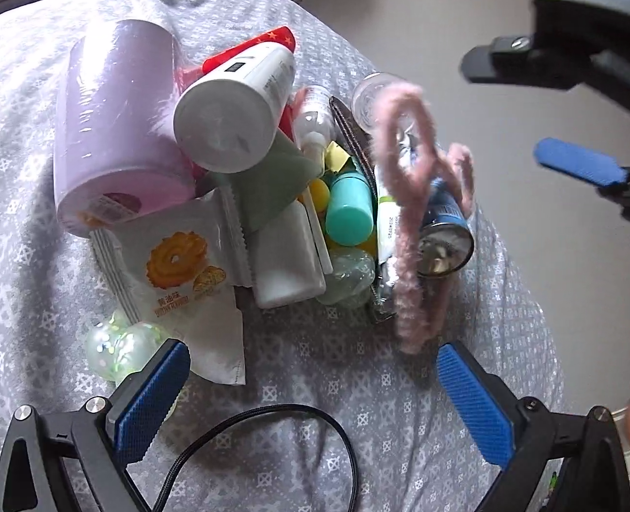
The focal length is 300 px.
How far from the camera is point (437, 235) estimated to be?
16.4 cm

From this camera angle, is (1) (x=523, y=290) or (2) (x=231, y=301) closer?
(2) (x=231, y=301)

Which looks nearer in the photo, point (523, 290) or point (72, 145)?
point (72, 145)

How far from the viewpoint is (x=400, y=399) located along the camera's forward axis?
8.26 inches

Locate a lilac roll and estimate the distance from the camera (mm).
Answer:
(116, 115), 78 mm

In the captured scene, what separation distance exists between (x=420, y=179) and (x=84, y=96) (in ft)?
0.535

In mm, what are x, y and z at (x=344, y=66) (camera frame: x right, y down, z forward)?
(47, -292, 390)

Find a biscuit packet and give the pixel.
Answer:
(179,265)

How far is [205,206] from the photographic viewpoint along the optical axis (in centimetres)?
12.1

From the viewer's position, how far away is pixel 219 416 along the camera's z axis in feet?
0.435

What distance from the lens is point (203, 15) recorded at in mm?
275

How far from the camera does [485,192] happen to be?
95.4 cm

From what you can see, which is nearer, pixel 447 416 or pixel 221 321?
pixel 221 321

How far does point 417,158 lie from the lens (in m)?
0.160

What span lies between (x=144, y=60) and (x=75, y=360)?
0.140 m

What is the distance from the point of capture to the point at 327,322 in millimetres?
201

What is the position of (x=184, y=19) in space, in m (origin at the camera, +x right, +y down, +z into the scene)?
(-0.156, -0.286, 0.248)

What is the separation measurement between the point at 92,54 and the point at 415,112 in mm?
164

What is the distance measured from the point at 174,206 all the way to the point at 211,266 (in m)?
0.033
